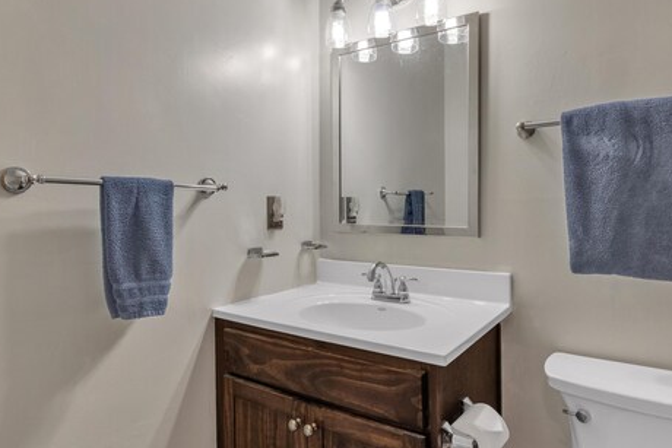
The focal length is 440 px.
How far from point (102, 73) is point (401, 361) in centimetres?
107

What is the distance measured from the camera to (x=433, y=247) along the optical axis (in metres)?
1.59

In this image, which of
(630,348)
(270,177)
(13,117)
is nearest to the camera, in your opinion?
(13,117)

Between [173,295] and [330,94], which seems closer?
[173,295]

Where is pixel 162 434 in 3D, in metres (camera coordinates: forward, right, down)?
(1.36, -0.51, 0.62)

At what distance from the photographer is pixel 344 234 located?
182 centimetres

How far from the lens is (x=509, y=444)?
4.72ft

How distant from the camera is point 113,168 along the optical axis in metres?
1.20

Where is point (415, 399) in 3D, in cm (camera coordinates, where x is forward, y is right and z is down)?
(107, 19, 42)

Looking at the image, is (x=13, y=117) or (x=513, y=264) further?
(x=513, y=264)

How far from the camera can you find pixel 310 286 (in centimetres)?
182

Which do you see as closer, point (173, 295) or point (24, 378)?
point (24, 378)

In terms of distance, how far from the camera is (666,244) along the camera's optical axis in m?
1.04

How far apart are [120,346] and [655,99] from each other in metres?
1.52

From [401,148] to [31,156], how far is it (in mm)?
1137

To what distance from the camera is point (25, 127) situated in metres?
1.04

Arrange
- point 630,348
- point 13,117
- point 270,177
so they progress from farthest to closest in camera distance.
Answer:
point 270,177
point 630,348
point 13,117

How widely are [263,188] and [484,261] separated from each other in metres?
0.82

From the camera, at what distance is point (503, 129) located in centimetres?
142

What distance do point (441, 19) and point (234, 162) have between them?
2.87 feet

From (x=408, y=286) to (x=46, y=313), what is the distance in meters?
1.09

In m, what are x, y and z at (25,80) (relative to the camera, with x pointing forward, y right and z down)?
(1.04, -0.72, -0.33)

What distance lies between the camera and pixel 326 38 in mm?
1739
